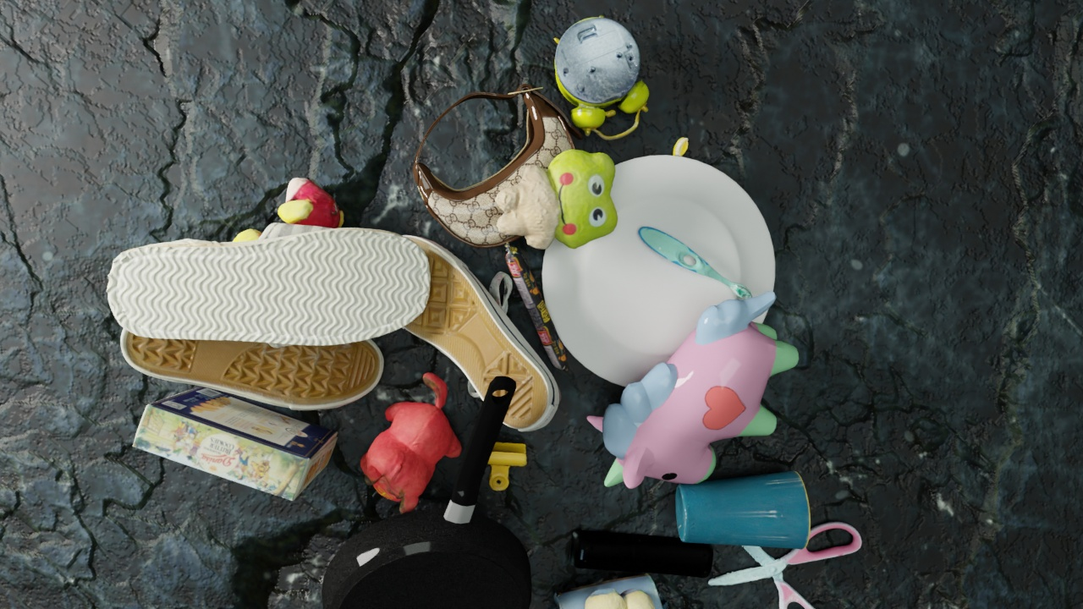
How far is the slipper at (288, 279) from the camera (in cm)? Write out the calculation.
Edge pixels: (107, 285), (429, 285)
True size parallel to the image plane ≈ 29.0 cm
Size in pixels = 429 - 107 = 322 px
Focal length ≈ 780 px
Distance = focal length · true size / size in pixels = 780 · 29.0 / 322 = 70.2 cm
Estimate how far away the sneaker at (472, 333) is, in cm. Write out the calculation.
Edge pixels: (404, 236), (559, 392)
True size parallel to the image plane ≈ 21.6 cm
Size in pixels = √((559 - 404)² + (392 - 236)²) = 220 px
Distance = focal length · true size / size in pixels = 780 · 21.6 / 220 = 76.6 cm
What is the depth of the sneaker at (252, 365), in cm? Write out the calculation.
Edge pixels: (124, 359), (382, 370)
True size parallel to the image plane ≈ 25.1 cm
Size in pixels = √((382 - 124)² + (370 - 359)²) = 258 px
Distance = focal length · true size / size in pixels = 780 · 25.1 / 258 = 75.9 cm
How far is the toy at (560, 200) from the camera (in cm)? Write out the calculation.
Edge pixels: (495, 200), (613, 201)
True size parallel to the image plane ≈ 10.9 cm
Size in pixels = √((613 - 495)² + (201 - 200)²) = 118 px
Distance = focal length · true size / size in pixels = 780 · 10.9 / 118 = 72.1 cm
